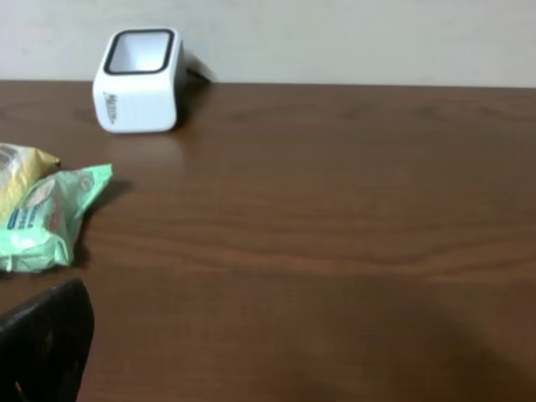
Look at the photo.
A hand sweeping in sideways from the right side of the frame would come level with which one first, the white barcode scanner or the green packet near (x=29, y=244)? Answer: the white barcode scanner
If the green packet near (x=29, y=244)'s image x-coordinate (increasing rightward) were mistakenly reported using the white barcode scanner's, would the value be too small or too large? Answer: too large
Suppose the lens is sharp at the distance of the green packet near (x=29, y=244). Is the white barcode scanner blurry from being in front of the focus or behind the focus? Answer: behind the focus
